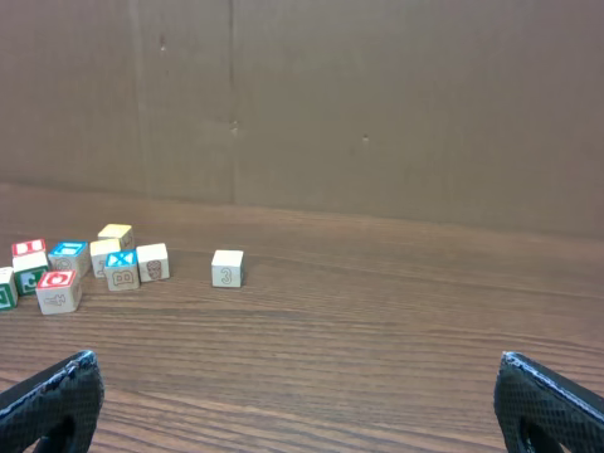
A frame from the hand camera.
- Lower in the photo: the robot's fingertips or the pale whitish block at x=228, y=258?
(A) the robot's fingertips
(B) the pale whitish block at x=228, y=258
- A
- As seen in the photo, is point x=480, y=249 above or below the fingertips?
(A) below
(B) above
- B
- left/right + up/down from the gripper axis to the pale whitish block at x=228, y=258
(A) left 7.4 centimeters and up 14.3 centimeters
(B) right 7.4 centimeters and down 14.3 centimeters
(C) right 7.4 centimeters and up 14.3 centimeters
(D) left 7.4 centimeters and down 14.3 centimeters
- D
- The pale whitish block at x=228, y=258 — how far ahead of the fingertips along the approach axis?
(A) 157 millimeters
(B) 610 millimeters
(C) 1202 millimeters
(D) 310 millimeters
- D
